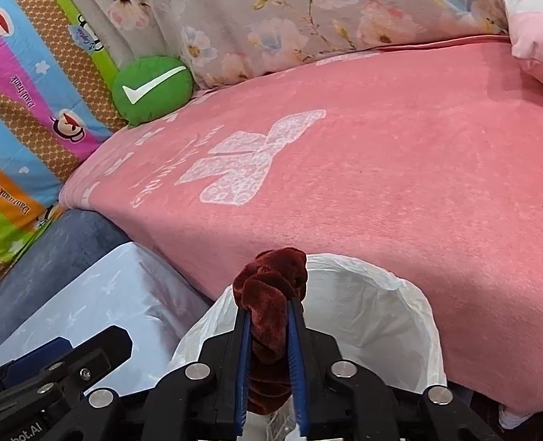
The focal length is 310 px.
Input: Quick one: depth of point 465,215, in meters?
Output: 0.261 m
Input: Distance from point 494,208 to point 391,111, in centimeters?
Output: 26.3 cm
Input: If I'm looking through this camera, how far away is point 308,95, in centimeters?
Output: 64.7 cm
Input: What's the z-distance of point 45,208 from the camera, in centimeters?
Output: 98.6 cm
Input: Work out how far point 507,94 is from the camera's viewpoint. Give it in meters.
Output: 0.361 m
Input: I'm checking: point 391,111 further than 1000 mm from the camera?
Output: no
